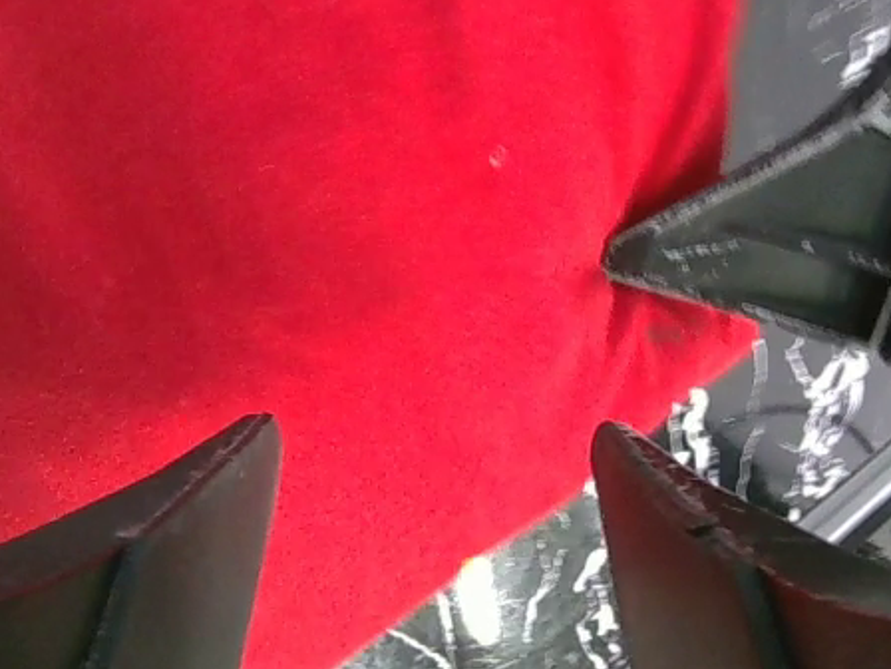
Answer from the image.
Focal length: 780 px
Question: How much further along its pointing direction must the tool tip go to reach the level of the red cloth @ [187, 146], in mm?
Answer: 57 millimeters.

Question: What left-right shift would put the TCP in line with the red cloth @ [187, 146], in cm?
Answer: 5.4 centimeters left.

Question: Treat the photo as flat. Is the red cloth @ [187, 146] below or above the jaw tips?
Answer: Above.

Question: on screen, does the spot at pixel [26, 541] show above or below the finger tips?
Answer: Below.

